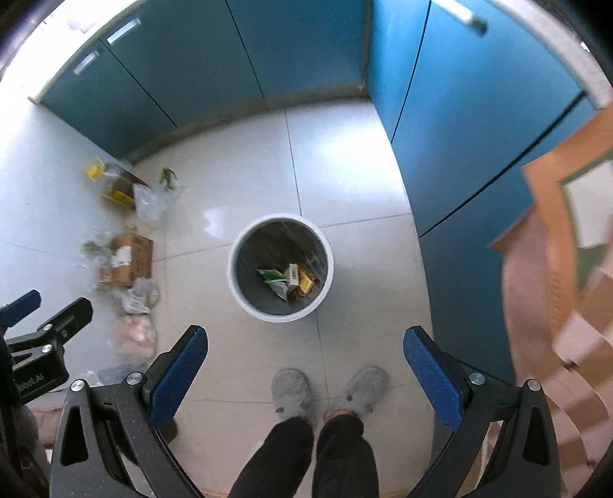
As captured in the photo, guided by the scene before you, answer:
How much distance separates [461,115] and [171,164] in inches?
41.69

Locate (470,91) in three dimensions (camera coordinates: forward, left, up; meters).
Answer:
(0.218, -0.246, 0.245)

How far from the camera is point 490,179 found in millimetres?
252

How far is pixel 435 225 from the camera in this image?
50.4 centimetres

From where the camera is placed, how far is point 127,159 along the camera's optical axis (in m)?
0.858

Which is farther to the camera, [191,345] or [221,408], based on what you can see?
[221,408]

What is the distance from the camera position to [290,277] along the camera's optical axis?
618 millimetres

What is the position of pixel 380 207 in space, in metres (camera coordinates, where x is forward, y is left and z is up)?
(0.717, -0.240, 0.156)

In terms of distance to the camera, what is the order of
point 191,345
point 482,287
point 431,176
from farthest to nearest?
point 431,176 → point 482,287 → point 191,345

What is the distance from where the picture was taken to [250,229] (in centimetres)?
50.9

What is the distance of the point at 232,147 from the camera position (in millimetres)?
837

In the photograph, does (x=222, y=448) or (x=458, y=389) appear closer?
(x=458, y=389)

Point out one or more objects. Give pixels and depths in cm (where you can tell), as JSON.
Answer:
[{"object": "pink bag", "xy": [134, 338], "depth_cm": 70.4}, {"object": "round white trash bin", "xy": [233, 283], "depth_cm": 50.3}, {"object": "yellow cap", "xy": [96, 170]}, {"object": "cardboard box", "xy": [132, 262], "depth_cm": 68.9}]

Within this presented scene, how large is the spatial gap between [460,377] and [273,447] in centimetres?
51.0

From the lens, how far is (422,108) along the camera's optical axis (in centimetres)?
39.5

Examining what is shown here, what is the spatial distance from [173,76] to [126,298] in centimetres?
79.8

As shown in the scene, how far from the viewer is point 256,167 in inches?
31.60

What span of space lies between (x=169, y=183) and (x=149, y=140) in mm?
251
